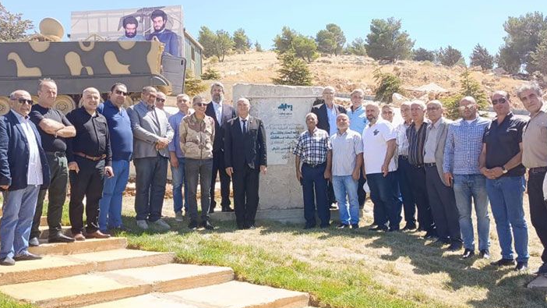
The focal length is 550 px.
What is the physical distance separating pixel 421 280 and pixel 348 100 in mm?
22007

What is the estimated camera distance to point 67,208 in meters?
7.62

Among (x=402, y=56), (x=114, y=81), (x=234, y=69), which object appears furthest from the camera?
(x=402, y=56)

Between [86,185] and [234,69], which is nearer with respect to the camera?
[86,185]

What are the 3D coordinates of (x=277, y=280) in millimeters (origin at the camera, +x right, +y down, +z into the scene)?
(38, 1126, 4943)

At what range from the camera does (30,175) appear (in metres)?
5.01

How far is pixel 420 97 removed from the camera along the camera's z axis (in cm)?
2854

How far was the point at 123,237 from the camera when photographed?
6137 millimetres

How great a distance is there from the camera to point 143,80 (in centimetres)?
1349

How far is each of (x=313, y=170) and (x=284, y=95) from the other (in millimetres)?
1448

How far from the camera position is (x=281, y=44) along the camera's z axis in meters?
54.6

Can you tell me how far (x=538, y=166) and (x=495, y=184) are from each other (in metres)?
0.67

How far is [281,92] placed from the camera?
28.4ft

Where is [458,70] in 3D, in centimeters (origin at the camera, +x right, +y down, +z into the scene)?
(1452, -654, 4333)

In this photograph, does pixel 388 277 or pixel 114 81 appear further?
pixel 114 81

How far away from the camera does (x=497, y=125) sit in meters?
6.01

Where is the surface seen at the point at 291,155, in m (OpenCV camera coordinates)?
(0.28, 0.02, 8.57)

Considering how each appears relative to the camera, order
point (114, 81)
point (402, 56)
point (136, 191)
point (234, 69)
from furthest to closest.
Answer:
1. point (402, 56)
2. point (234, 69)
3. point (114, 81)
4. point (136, 191)

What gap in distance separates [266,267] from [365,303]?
4.05 feet

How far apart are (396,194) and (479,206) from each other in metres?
1.57

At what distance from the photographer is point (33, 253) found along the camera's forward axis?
5.25 metres

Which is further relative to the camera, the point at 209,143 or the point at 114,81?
the point at 114,81

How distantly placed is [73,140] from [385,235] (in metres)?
3.97
